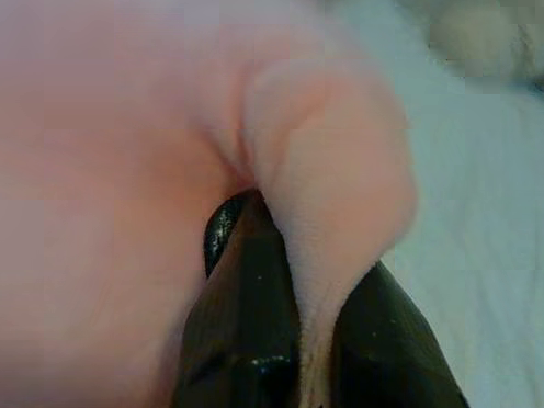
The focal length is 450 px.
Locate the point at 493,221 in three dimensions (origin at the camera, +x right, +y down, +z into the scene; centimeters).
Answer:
(27.3, 2.1, 56.3)

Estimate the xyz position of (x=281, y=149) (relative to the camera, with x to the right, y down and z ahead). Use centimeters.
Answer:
(0.1, -0.9, 7.5)

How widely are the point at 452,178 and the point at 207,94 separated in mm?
547

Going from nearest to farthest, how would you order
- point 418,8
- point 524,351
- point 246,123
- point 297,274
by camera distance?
point 297,274
point 246,123
point 524,351
point 418,8

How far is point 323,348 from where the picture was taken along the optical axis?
0.060 m

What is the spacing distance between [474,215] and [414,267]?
0.163m

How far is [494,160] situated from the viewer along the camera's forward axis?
67.8cm

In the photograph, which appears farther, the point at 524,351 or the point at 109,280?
the point at 524,351

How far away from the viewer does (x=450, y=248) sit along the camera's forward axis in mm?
489

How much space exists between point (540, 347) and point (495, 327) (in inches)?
2.07

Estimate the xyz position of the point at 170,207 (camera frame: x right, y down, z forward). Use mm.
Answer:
(-23, 1, 102)

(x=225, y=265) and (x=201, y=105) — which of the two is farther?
(x=201, y=105)

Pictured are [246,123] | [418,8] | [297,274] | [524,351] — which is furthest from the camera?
[418,8]

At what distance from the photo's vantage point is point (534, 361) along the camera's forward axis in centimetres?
43.3

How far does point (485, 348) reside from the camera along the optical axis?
0.414 meters

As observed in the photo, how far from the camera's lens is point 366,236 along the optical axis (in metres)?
0.065

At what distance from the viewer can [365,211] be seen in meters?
0.067

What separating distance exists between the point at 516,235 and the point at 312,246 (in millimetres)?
583

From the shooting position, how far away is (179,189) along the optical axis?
10.3cm

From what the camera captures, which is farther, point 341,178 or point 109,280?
point 109,280

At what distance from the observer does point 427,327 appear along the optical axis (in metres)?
0.063
